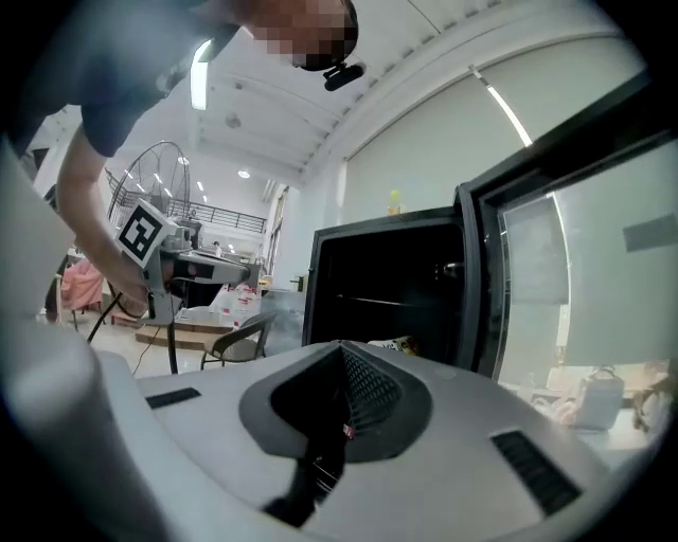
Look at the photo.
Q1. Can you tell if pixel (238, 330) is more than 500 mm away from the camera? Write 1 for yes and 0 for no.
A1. 1

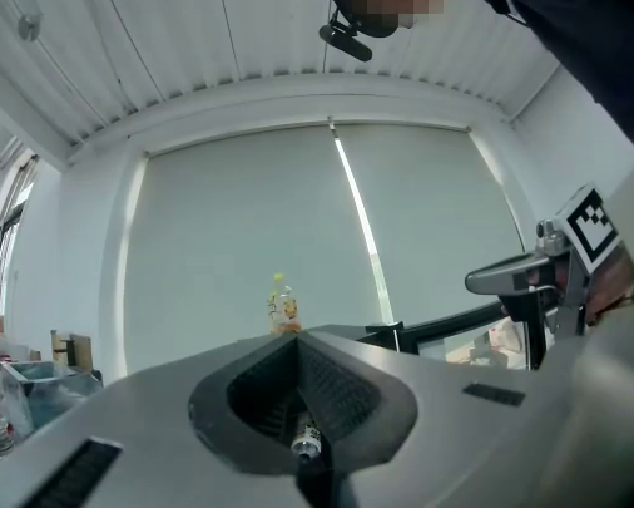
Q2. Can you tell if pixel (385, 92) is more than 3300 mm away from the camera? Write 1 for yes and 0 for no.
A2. 0

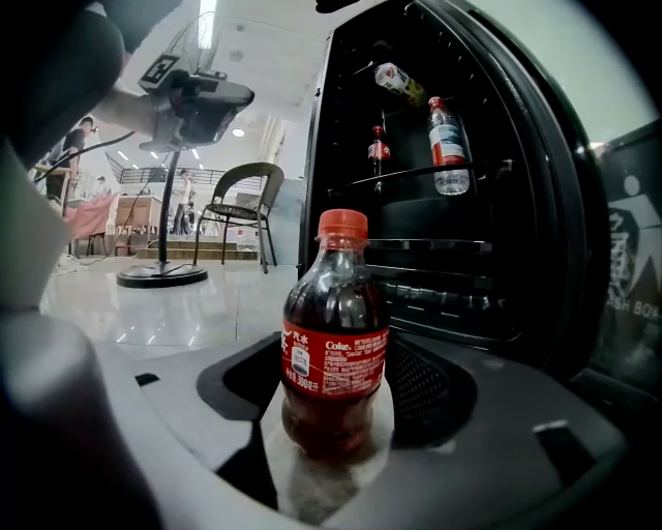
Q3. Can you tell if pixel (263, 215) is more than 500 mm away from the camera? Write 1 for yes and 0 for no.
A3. 1

